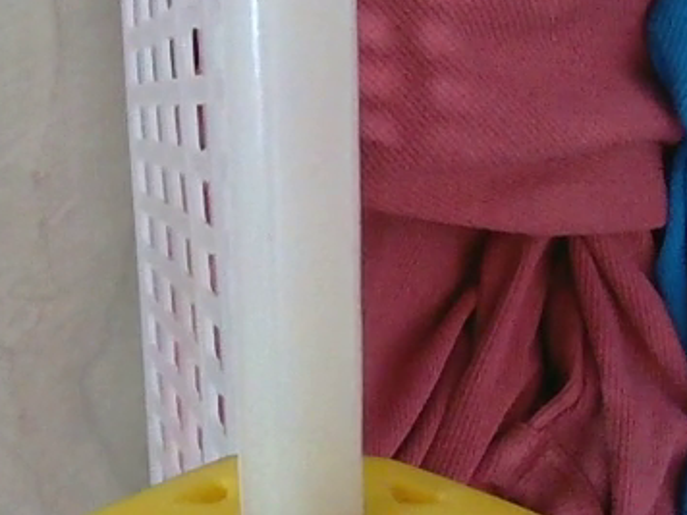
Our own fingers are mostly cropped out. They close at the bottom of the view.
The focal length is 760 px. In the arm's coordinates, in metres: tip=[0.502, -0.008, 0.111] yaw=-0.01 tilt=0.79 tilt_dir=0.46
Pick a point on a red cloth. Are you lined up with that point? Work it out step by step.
Red cloth: at (527, 369)
Spot straight below the gripper: (22, 344)
Offset right in the picture ≈ 0.120 m
Offset up in the picture ≈ -0.022 m
Picture right, in the arm's axes = (cos(yaw), sin(yaw)) = (cos(-0.01), sin(-0.01)) = (1.000, -0.010)
Picture up, in the arm's axes = (-sin(yaw), cos(yaw)) = (0.010, 1.000)
Move = offset right * picture right + offset up * picture up = 0.120 * (1.000, -0.010) + (-0.022) * (0.010, 1.000) = (0.120, -0.023) m
Goal = tip + move = (0.502, -0.008) + (0.120, -0.023) = (0.622, -0.031) m
Distance to move = sqrt(0.120^2 + (-0.023)^2) = 0.122 m
Lined up (within 0.02 m)? 0.122 >= 0.02, so no
